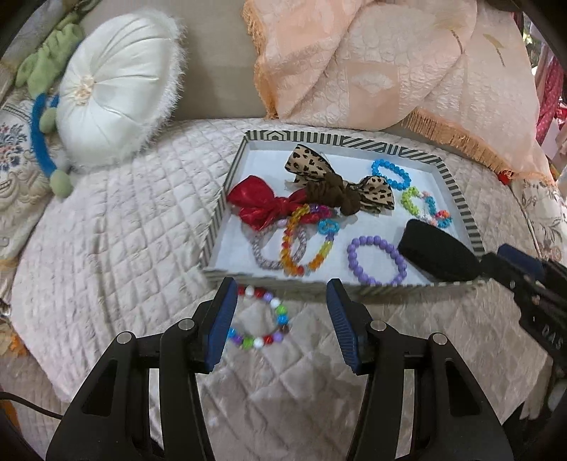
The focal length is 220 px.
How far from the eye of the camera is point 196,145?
1.170 ft

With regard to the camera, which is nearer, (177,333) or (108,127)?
(177,333)

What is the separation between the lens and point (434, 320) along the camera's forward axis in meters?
0.18

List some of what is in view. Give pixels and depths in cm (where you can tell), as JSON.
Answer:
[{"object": "shiny red bow", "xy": [262, 204], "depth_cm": 23.3}, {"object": "quilted bedspread", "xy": [106, 248], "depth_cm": 23.3}, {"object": "tray", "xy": [456, 198], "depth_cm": 24.6}, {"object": "blue bead ring", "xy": [391, 173]}, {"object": "round white satin cushion", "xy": [117, 89]}, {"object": "leopard-print bow", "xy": [310, 164], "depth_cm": 24.7}]

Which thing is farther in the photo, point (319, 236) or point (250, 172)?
point (250, 172)

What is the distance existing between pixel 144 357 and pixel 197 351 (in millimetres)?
23

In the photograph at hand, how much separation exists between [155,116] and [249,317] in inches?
14.61

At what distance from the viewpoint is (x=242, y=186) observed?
247 mm

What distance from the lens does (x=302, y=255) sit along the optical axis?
225 mm

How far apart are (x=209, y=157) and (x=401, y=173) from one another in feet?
1.01

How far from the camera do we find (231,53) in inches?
12.96

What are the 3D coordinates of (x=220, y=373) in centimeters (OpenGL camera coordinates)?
(-5.3, -12.4, -16.0)

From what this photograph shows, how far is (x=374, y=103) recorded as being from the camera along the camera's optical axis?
32.4 centimetres

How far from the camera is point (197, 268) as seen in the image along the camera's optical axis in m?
0.22

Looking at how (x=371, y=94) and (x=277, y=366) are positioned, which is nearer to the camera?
(x=277, y=366)

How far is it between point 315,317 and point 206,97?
1.612 ft

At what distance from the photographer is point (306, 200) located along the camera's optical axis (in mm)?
239

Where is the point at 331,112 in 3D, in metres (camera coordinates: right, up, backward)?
(0.096, 0.228, -0.362)
